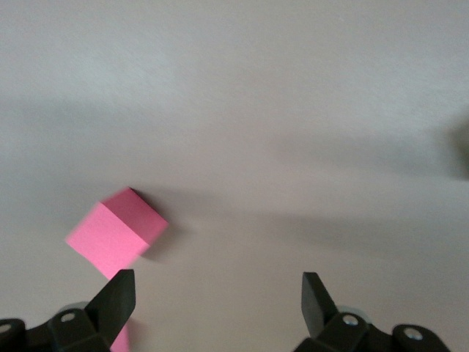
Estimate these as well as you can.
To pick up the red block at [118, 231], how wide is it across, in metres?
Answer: I'd say 0.081 metres.
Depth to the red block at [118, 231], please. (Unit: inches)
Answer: Close to 10.6 inches.
